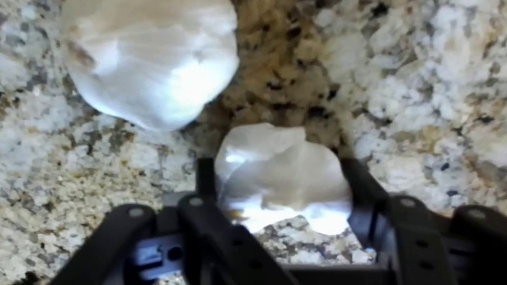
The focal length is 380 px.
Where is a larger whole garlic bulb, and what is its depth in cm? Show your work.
Position in the image: (151, 45)
Endpoints: (64, 47), (237, 47)
Span in pixels = 237 - 64 = 173 px
Actual span ≈ 5.3 cm
Depth = focal length * actual span / span in pixels = 380 * 5.3 / 173 = 11.6 cm
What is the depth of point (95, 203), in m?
0.186
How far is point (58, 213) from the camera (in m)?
0.191
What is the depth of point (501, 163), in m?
0.161
